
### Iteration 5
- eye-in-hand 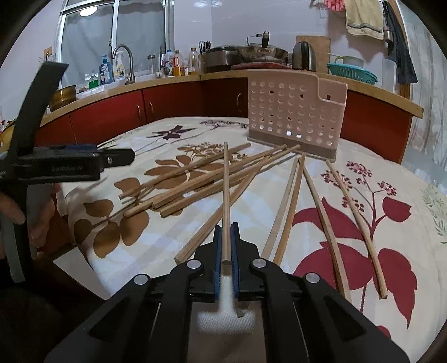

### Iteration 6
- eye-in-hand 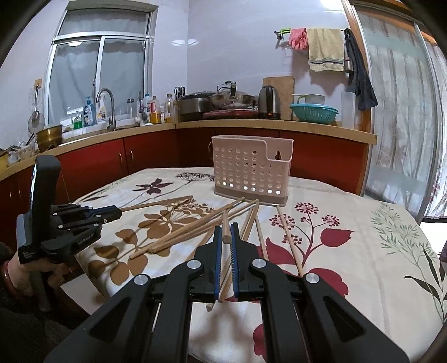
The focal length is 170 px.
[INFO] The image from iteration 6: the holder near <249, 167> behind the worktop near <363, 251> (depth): 0.16m.
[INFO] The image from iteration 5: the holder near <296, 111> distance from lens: 0.25m.

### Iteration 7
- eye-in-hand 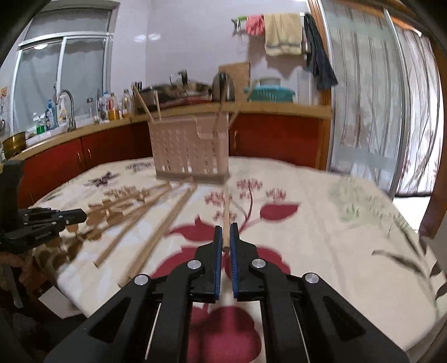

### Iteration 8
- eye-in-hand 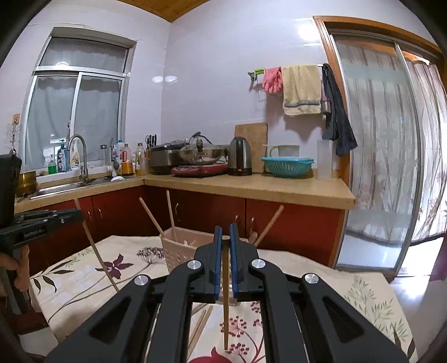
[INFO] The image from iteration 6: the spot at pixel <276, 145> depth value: 0.38m.

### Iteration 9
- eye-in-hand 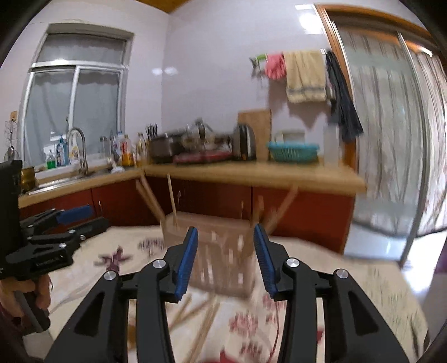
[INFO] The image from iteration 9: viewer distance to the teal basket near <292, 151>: 0.79m.
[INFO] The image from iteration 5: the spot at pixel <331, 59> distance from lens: 0.69m.
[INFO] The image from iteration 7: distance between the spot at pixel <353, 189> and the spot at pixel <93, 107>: 1.84m.
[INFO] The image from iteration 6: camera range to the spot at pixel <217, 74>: 1.38m.
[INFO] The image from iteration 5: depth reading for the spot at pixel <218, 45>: 1.28m.
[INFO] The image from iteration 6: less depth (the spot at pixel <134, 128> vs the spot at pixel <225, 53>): The spot at pixel <134, 128>.
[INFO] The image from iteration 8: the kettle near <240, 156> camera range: 0.97m.
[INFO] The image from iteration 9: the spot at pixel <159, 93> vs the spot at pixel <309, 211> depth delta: 1.06m.
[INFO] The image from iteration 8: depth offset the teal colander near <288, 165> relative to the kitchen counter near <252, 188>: 0.20m.
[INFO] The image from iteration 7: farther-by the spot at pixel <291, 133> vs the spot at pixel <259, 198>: 0.27m.
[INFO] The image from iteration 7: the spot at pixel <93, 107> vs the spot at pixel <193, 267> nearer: The spot at pixel <193, 267>.
